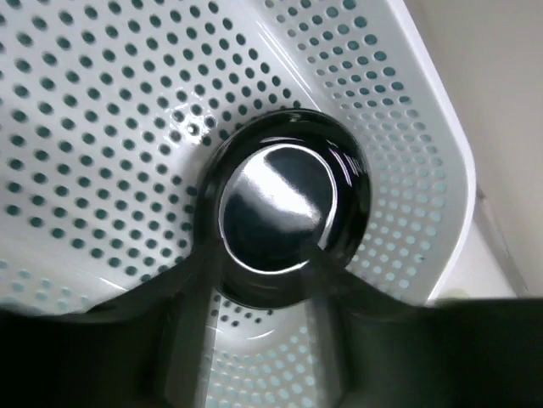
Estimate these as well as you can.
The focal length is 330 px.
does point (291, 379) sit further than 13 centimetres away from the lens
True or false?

True

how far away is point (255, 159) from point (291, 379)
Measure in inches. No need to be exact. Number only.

7

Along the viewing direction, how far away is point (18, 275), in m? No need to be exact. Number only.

0.17

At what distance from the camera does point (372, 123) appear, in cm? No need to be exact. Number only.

24

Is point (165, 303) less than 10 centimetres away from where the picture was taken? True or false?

True

